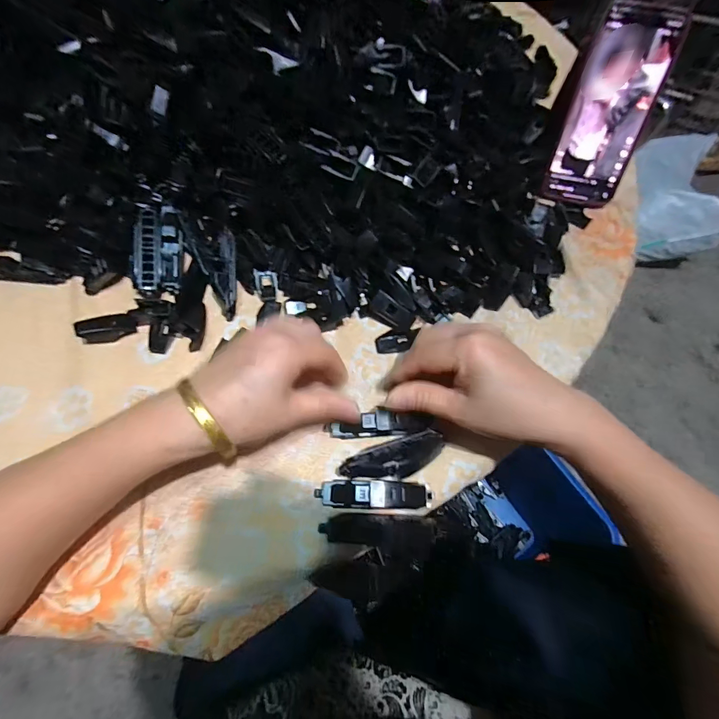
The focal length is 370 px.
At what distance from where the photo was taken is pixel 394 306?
0.32m

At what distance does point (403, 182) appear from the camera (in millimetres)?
348

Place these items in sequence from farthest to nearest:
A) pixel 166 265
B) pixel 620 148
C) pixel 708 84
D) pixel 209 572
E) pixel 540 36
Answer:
pixel 708 84 → pixel 540 36 → pixel 620 148 → pixel 166 265 → pixel 209 572

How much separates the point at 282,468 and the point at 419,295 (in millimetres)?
187

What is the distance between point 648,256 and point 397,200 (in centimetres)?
121.8

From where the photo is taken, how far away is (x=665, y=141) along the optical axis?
1.13 meters

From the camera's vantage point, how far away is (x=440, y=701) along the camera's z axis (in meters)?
0.32

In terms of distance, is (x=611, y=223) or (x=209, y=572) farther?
(x=611, y=223)

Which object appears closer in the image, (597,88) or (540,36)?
(597,88)

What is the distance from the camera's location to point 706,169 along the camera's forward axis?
4.491ft

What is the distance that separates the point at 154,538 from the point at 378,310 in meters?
0.24

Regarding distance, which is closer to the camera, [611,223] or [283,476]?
[283,476]

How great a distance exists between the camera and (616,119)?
1.182 ft

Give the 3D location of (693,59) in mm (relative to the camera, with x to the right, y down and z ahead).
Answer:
(1203, -1082, 1356)

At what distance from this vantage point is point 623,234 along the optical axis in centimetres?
38.6

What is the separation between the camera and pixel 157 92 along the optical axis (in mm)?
322

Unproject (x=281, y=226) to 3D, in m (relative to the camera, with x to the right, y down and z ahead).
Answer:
(-0.071, -0.120, 0.332)

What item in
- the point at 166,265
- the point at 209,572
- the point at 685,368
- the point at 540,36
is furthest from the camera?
the point at 685,368

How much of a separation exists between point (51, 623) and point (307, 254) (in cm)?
31.9

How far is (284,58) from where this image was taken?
0.33 metres

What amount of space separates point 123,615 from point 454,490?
238mm

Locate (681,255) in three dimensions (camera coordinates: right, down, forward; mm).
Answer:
(964, -312, 1118)

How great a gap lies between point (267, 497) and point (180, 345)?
0.15 metres
